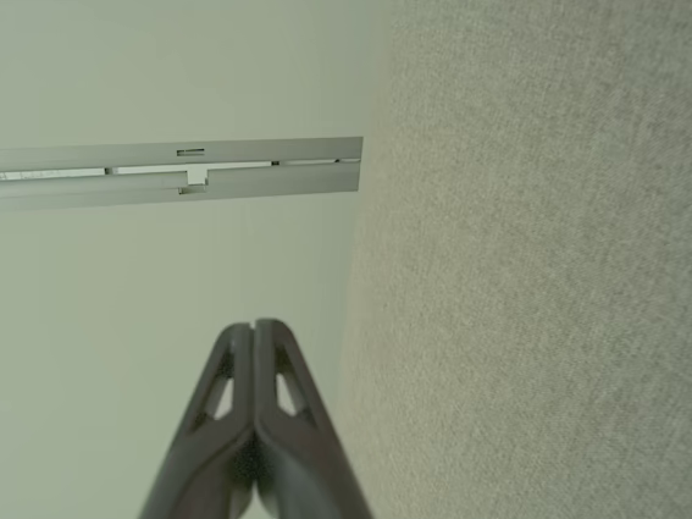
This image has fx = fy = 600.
which is nearer, the surface at column 651, row 126 or the surface at column 455, row 224
The surface at column 651, row 126 is nearer.
Which is closer to the camera if you compare the surface at column 136, row 195 and the surface at column 115, row 437?
The surface at column 136, row 195.
Is the surface at column 505, row 31 in excess of 300 millimetres from the lens? True or false?
false
